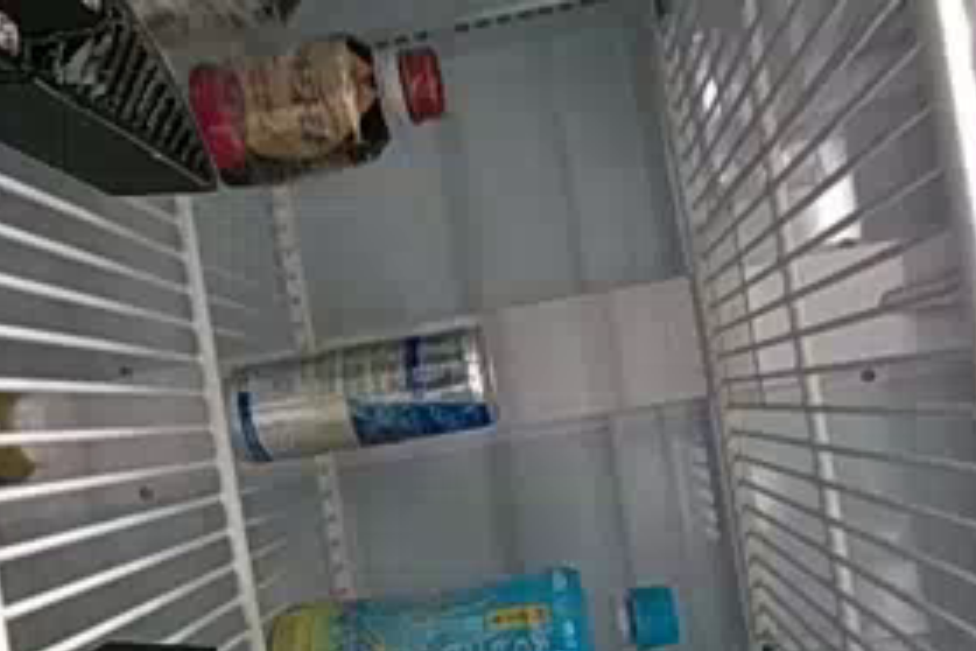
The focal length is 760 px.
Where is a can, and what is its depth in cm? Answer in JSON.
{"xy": [383, 393], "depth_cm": 37.0}
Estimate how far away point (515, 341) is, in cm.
53.1
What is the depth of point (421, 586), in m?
0.559
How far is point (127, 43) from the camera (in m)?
0.136
